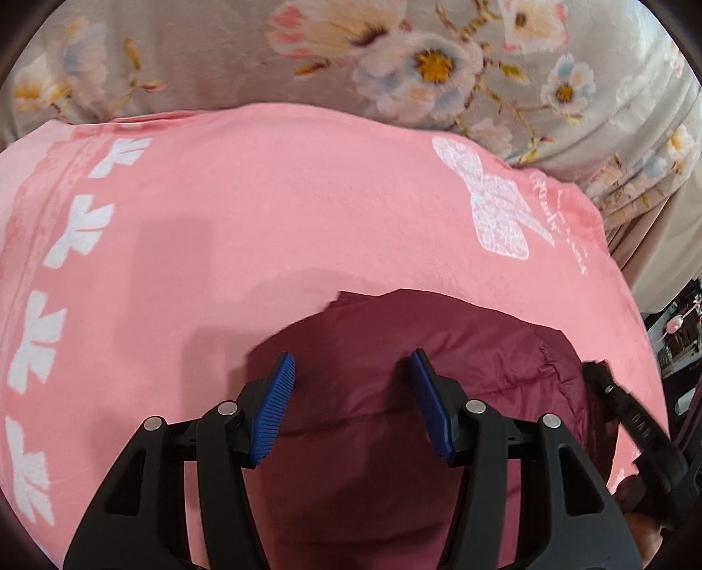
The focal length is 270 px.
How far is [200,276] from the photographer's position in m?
0.221

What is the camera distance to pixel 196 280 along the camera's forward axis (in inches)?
8.60

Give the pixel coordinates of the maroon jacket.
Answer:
(395, 395)

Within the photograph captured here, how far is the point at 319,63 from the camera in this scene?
11.83 inches

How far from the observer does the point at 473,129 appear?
0.451 m

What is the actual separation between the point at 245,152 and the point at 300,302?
22.1 cm

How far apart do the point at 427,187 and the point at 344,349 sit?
0.967 ft

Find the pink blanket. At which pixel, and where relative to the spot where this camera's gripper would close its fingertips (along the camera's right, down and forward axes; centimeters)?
(263, 219), offset (-9.1, -10.3, 13.8)

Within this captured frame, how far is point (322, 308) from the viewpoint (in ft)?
0.764

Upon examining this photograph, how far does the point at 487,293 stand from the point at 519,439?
0.242 metres

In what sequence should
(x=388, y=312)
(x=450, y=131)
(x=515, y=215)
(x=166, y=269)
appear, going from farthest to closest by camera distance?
1. (x=450, y=131)
2. (x=515, y=215)
3. (x=166, y=269)
4. (x=388, y=312)

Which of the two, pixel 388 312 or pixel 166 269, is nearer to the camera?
pixel 388 312

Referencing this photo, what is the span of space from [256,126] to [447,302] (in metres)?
0.352

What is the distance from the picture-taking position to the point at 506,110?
0.390m

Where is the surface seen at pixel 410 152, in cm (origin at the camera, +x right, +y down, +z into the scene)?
(9.7, -21.5, 39.5)

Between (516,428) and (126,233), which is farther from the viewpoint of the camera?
(126,233)

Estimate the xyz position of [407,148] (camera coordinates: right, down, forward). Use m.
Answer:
(0.095, -0.227, 0.404)

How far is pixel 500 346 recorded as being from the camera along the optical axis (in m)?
0.133

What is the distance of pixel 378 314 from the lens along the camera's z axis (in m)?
0.144
